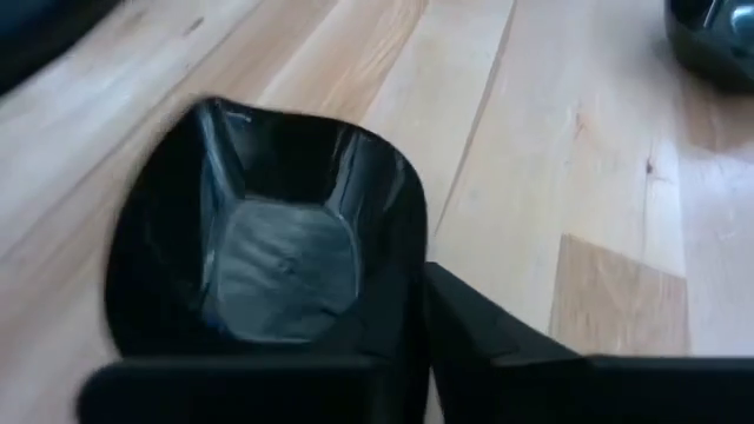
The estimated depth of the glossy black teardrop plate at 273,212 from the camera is 0.125 meters.
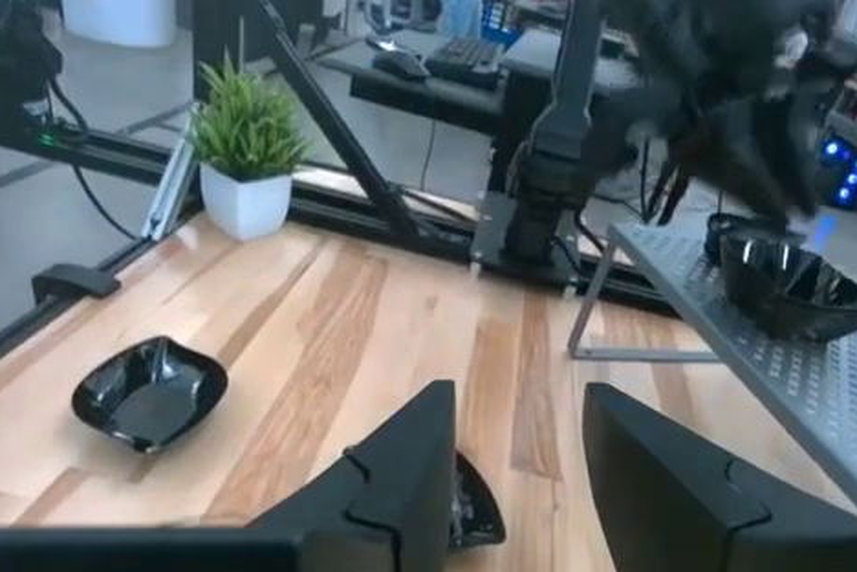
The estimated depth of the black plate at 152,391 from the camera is 0.394 meters.
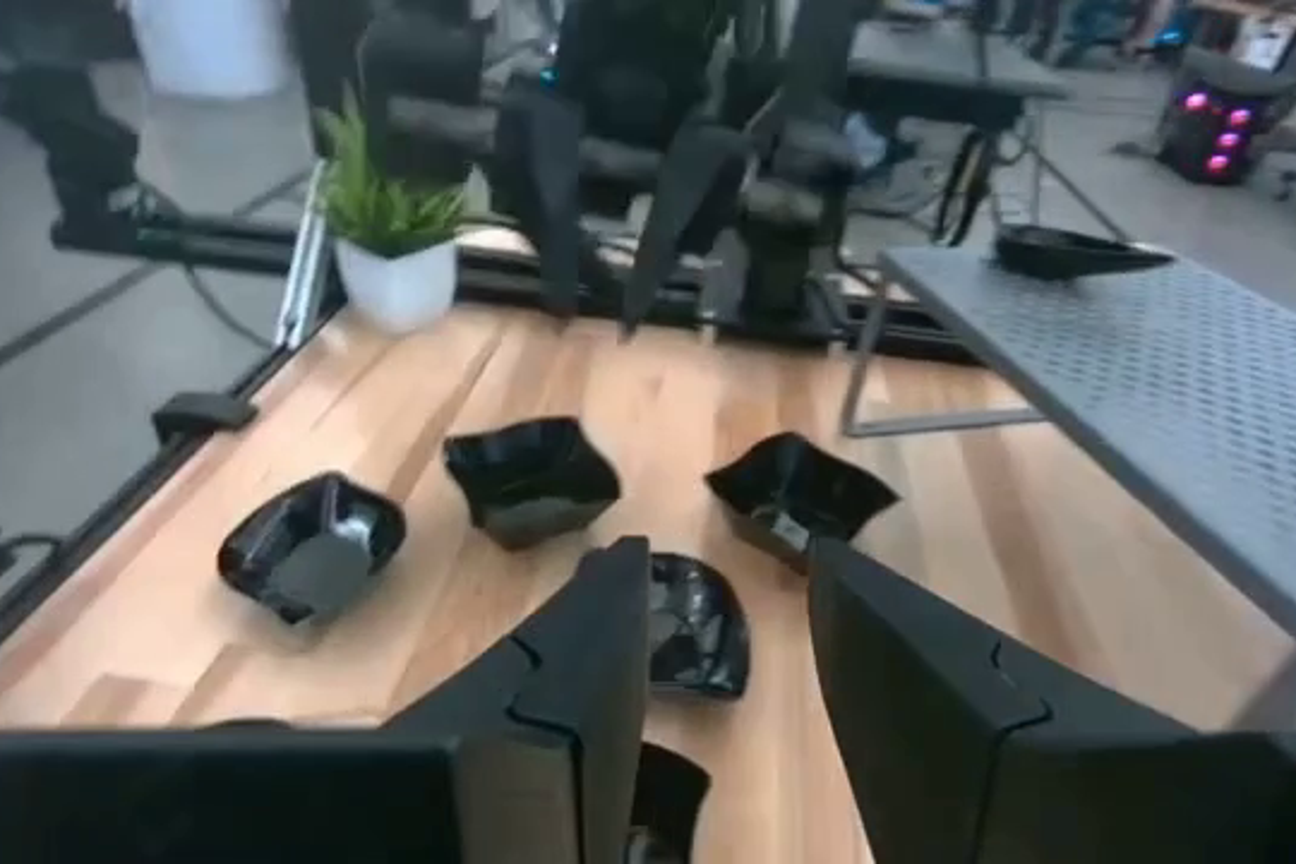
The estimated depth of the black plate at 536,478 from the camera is 0.474 meters.
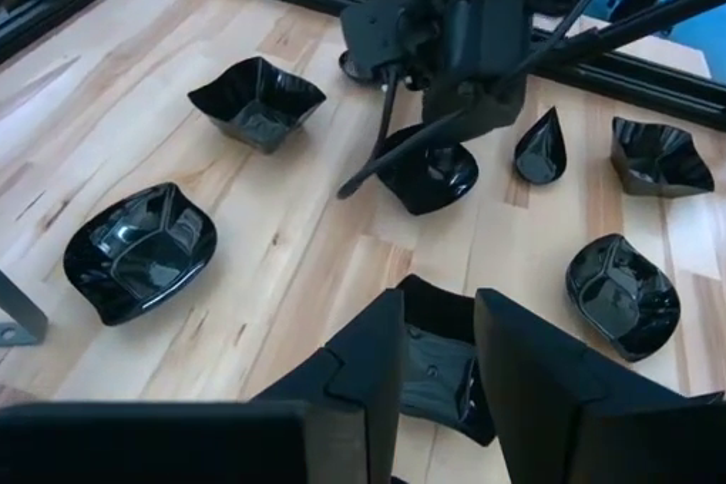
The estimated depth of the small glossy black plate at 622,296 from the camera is 0.341 meters.
